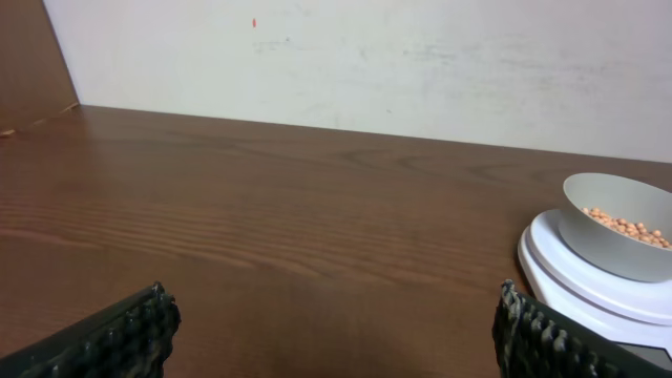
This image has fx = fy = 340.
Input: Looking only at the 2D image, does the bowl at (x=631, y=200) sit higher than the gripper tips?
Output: yes
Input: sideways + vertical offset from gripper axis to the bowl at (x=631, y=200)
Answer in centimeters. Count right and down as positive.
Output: [29.8, 8.8]
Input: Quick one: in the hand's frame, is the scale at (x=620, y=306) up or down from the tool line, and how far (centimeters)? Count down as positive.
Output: 13.1
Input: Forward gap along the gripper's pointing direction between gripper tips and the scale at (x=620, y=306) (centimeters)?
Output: 13.2
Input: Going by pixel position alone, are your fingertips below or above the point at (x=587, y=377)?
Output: above
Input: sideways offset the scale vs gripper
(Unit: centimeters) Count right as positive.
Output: 22.7
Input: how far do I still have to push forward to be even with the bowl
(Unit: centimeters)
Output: 23.4
